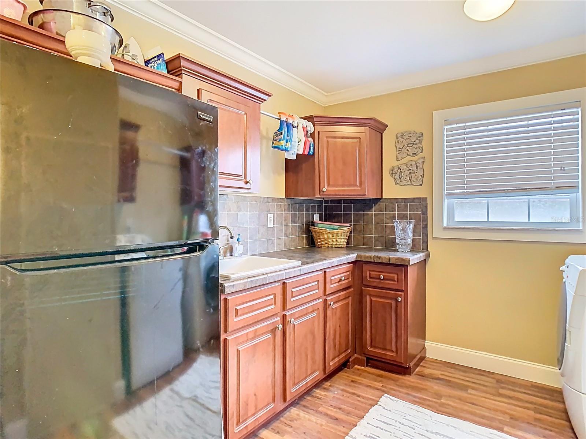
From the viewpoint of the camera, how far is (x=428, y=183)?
2.90 meters

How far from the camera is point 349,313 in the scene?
8.68 feet

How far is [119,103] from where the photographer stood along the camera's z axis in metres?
0.97

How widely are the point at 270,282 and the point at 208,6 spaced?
1.64 metres

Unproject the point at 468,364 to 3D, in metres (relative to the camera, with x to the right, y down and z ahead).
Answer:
(1.43, 1.19, 2.71)

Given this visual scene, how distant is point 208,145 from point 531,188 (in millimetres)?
2430

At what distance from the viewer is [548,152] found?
243 cm

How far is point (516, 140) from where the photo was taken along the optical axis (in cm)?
254

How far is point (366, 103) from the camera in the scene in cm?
323

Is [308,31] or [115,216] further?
[308,31]

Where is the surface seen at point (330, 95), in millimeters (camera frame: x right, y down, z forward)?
(387, -1270, 3391)

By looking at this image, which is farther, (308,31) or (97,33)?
(308,31)

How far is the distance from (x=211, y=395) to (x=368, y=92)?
113 inches

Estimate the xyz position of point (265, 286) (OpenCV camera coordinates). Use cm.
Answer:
(-15, 37, 182)

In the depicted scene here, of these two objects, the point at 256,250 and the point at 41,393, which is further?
the point at 256,250

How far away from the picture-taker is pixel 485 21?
2.08 metres

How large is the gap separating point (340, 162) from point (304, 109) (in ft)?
2.37

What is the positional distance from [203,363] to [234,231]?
4.24 feet

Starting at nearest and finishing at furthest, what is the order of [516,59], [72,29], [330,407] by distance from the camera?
[72,29], [330,407], [516,59]

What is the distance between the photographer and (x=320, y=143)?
9.32 feet

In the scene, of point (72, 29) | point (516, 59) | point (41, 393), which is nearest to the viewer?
point (41, 393)

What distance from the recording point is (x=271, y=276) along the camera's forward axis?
71.9 inches

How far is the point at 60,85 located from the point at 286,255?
192 cm
